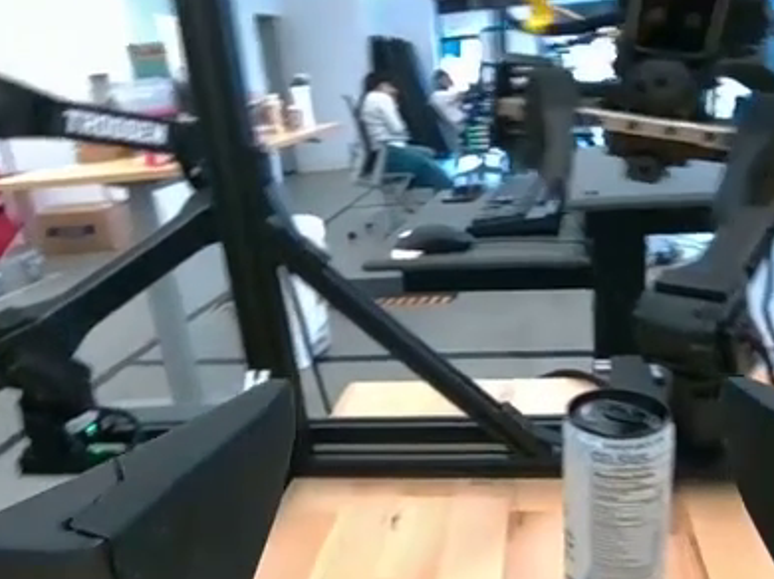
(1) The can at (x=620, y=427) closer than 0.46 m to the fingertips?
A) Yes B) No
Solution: A
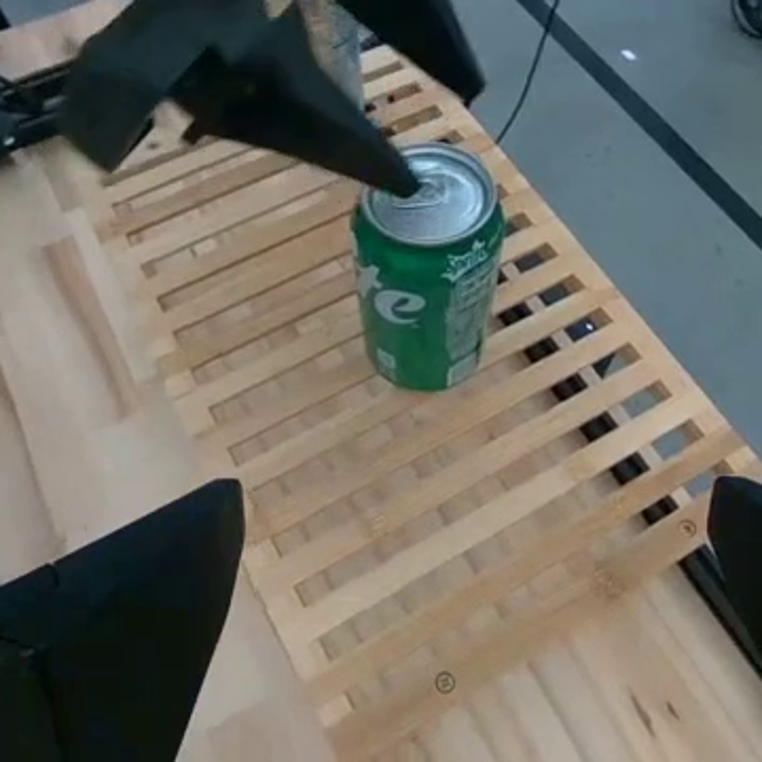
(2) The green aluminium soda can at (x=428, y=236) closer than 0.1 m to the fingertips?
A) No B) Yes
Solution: A
